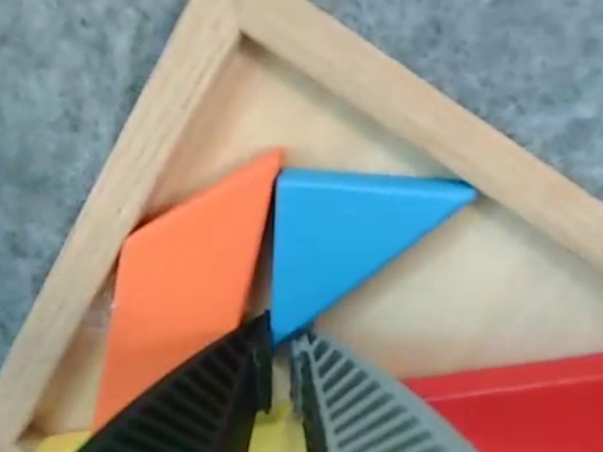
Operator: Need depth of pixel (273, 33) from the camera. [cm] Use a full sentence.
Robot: The range from the camera to pixel (273, 33) is 10.3 cm.
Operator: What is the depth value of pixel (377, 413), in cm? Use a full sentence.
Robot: Pixel (377, 413) has a depth from the camera of 9.1 cm.
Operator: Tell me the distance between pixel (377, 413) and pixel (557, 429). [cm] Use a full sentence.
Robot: As the crow flies, pixel (377, 413) to pixel (557, 429) is 4.5 cm.
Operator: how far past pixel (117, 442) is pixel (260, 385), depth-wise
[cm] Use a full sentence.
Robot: Along the depth axis, pixel (260, 385) lies beyond pixel (117, 442) by 2.8 cm.
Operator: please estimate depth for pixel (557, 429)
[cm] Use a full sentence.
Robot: Pixel (557, 429) has a depth from the camera of 11.5 cm.
